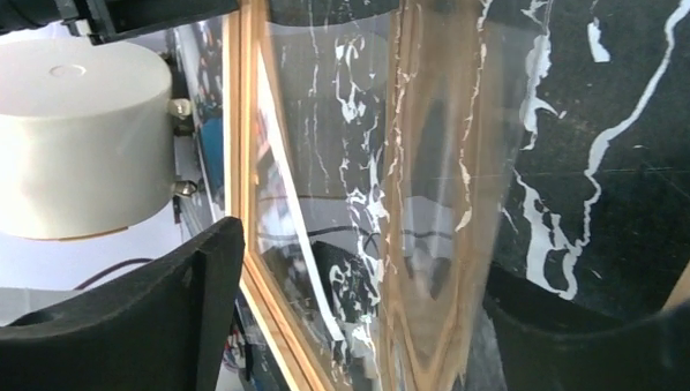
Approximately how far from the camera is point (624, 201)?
0.418 ft

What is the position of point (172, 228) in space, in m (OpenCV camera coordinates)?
(-0.316, 0.060, 0.926)

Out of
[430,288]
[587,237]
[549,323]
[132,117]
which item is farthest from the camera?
[132,117]

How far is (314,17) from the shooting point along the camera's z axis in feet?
0.887

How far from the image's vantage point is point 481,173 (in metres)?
0.174

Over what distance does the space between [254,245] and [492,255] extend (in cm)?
28.9

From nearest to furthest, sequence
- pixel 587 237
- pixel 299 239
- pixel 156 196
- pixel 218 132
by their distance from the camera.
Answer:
pixel 587 237 → pixel 299 239 → pixel 218 132 → pixel 156 196

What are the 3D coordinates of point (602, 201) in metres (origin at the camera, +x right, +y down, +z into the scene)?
(0.070, 0.002, 0.133)

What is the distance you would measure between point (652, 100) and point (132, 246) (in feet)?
2.991

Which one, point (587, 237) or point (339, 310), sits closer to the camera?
point (587, 237)

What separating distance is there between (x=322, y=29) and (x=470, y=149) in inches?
4.96

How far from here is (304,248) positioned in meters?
0.331

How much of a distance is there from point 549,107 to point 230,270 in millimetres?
102

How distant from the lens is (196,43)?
0.521 meters

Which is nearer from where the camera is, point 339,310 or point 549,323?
point 549,323

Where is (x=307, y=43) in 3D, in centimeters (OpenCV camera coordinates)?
(-2.2, -8.8, 28.4)

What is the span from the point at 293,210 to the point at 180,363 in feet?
0.773

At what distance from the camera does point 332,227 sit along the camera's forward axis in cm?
29.8

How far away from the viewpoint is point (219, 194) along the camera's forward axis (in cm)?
54.2

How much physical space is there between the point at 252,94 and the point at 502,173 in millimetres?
231

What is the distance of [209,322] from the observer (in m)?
0.120

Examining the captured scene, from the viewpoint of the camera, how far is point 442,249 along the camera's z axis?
11.6 cm

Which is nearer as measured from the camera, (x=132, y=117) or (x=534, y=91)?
(x=534, y=91)
